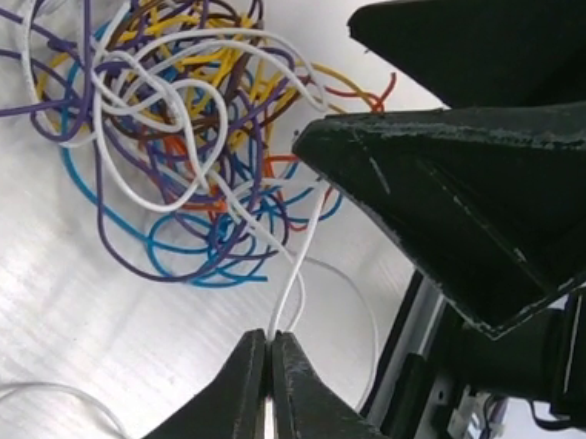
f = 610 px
Relative to the spot at (20, 108), the spot at (397, 341) is further back by 0.20 m.
In this photo, of the spot at (82, 88) and the spot at (406, 19), the more distant one is the spot at (406, 19).
The estimated depth of the spot at (376, 313) from the camera is 0.35 m.
The distance between the camera and the spot at (68, 367) comes out to 0.20 m.
Measured point to point, the spot at (376, 313) and the spot at (20, 108) are 0.23 m apart.
